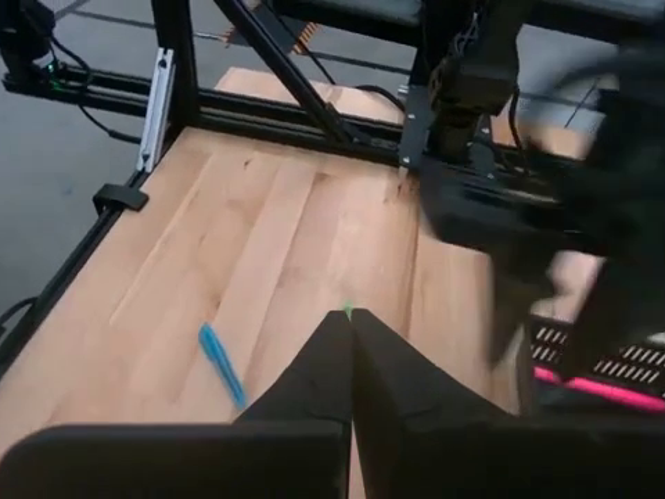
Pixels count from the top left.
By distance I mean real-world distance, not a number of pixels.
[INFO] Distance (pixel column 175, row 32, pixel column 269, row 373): 16 inches.
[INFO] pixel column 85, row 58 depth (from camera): 92 inches.
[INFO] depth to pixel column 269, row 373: 15 inches.
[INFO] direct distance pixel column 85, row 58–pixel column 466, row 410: 113 inches.
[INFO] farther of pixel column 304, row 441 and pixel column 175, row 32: Pixel column 175, row 32.
